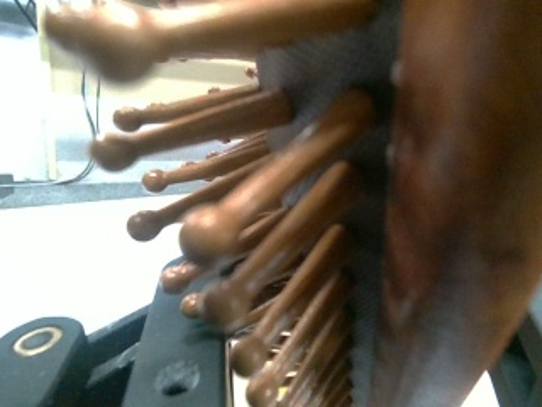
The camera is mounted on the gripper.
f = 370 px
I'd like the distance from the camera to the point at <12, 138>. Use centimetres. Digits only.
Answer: 162.8
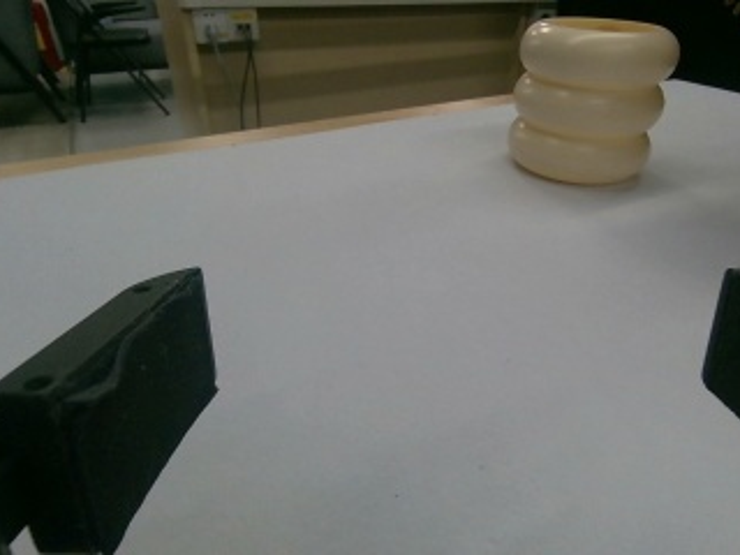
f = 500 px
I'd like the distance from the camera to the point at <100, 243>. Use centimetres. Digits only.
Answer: 29.1
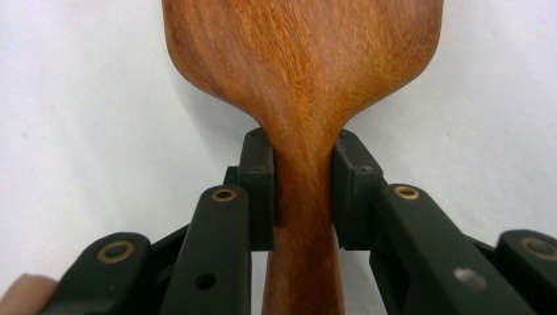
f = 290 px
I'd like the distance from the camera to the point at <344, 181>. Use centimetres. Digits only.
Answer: 7.8
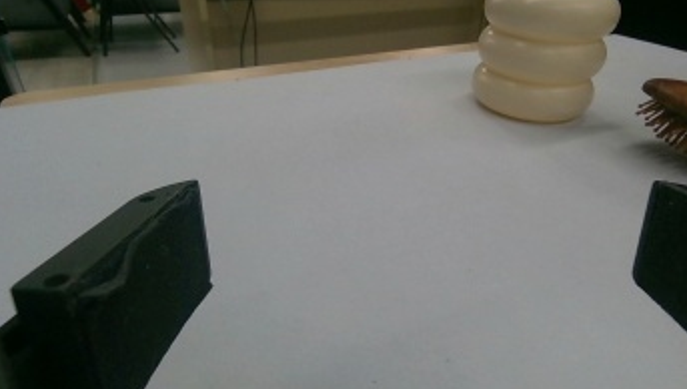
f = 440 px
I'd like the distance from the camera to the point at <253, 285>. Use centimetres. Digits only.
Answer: 19.7
